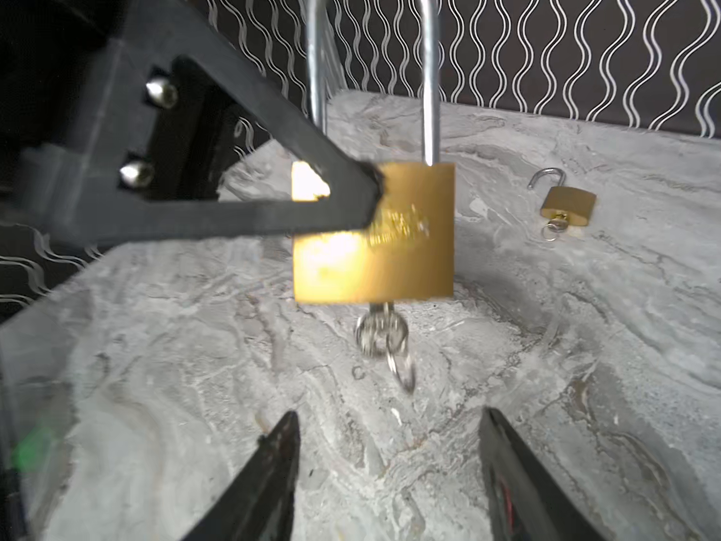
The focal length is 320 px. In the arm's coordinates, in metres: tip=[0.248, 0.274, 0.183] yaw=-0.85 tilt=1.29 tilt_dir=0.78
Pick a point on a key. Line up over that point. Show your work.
Key: pixel (379, 330)
Going straight down, the gripper lands at: (439, 528)
Error right in the picture ≈ -0.004 m
Error up in the picture ≈ 0.032 m
Picture right, in the arm's axes = (cos(yaw), sin(yaw)) = (cos(-0.85), sin(-0.85)) = (0.660, -0.751)
Picture up, in the arm's axes = (-sin(yaw), cos(yaw)) = (0.751, 0.660)
Move = error right * picture right + error up * picture up = -0.004 * (0.660, -0.751) + 0.032 * (0.751, 0.660) = (0.021, 0.024) m
Target = tip + move = (0.248, 0.274) + (0.021, 0.024) = (0.269, 0.298) m
Distance to move = sqrt(0.021^2 + 0.024^2) = 0.032 m
Lined up already (within 0.02 m)? 0.032 >= 0.02, so no
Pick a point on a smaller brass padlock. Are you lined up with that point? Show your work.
Smaller brass padlock: pixel (568, 204)
Going straight down, the gripper lands at: (439, 528)
Error right in the picture ≈ 0.174 m
Error up in the picture ≈ 0.249 m
Picture right, in the arm's axes = (cos(yaw), sin(yaw)) = (cos(-0.85), sin(-0.85)) = (0.660, -0.751)
Picture up, in the arm's axes = (-sin(yaw), cos(yaw)) = (0.751, 0.660)
Move = error right * picture right + error up * picture up = 0.174 * (0.660, -0.751) + 0.249 * (0.751, 0.660) = (0.302, 0.034) m
Target = tip + move = (0.248, 0.274) + (0.302, 0.034) = (0.550, 0.308) m
Distance to move = sqrt(0.302^2 + 0.034^2) = 0.304 m
Lined up (within 0.02 m)? 0.304 >= 0.02, so no
